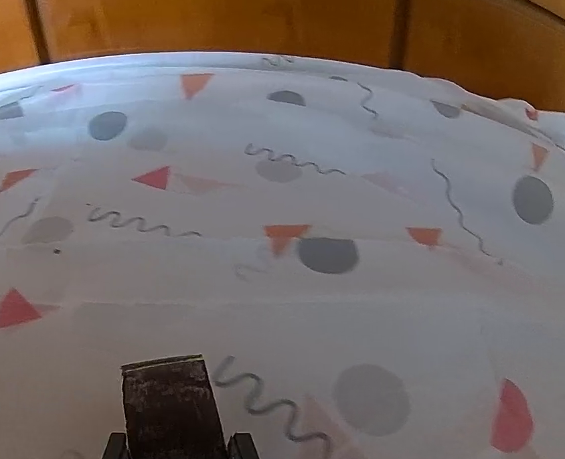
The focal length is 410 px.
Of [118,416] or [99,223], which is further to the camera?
[99,223]

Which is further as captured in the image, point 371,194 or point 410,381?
point 371,194

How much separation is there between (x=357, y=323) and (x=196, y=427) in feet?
0.290

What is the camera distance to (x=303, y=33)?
0.409 metres

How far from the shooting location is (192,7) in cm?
38.1

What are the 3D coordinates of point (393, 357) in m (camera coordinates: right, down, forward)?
(0.047, 0.049, 0.159)

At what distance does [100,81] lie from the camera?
299mm

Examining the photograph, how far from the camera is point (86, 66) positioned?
38.1 cm

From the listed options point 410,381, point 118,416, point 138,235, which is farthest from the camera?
point 138,235

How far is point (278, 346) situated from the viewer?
15.5cm

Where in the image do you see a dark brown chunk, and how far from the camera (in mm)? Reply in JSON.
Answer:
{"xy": [172, 417], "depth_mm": 103}

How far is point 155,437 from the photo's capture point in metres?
0.099

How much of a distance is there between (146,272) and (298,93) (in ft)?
0.675

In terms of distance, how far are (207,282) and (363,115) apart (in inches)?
8.01

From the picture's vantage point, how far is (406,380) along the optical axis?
0.495 ft

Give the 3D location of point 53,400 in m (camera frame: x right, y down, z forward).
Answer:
(-0.081, 0.059, 0.121)

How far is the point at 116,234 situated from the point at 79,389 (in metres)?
0.093

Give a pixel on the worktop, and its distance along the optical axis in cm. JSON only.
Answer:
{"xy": [256, 284], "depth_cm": 18.2}

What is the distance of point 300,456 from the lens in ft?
0.393
